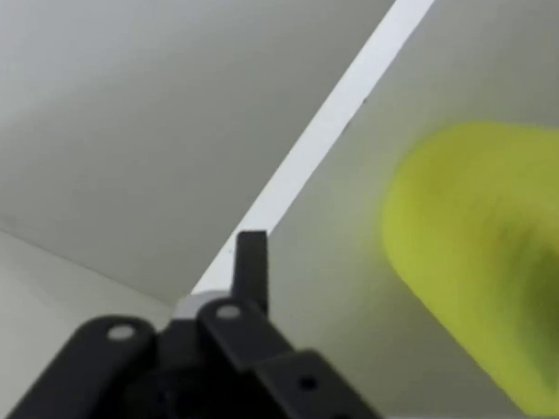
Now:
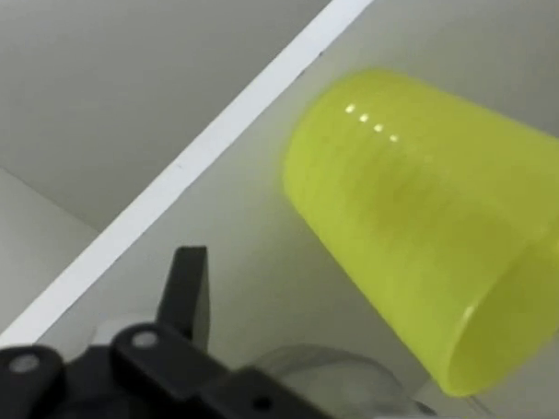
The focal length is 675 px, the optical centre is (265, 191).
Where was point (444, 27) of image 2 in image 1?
[502, 42]
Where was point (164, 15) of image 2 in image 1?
[213, 83]
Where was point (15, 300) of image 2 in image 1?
hidden
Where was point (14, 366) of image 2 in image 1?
on the gripper
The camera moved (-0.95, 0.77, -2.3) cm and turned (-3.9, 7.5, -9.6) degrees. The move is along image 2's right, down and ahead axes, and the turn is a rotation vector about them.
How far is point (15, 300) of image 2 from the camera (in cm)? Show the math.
Match in image 1: hidden, so can't triangulate
Depth by eye ~ 28.9 cm
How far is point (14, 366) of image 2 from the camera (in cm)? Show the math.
Match in image 1: it moves with the camera, so can't triangulate
Depth by eye ~ 10.4 cm
